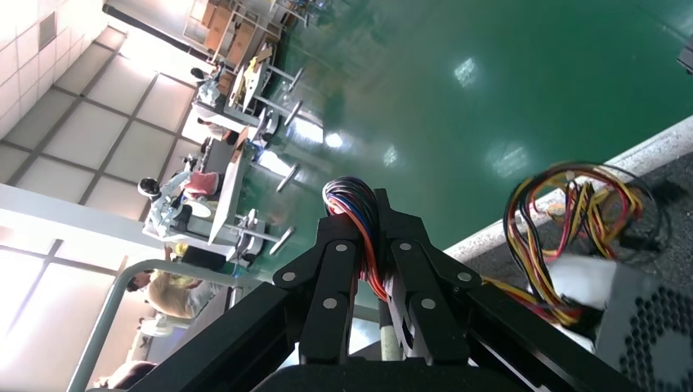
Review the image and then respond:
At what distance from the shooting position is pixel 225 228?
4.629 meters

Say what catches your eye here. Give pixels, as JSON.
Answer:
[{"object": "box", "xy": [645, 326]}]

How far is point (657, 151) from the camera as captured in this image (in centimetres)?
34.9

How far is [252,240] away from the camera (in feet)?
15.006

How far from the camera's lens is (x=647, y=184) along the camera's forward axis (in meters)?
0.369

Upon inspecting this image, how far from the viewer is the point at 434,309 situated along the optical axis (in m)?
0.094
